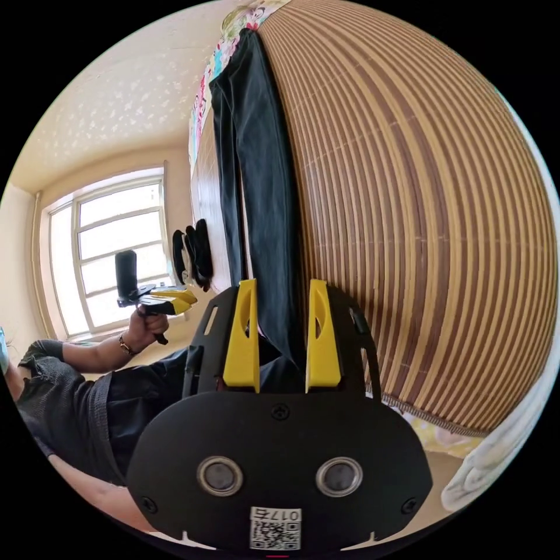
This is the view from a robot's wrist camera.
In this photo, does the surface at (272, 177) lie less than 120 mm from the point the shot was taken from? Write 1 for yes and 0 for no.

0

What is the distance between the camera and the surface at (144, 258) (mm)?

1658 mm

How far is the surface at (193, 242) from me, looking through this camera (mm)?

838 mm

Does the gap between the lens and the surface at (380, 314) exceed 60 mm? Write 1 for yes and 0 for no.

1

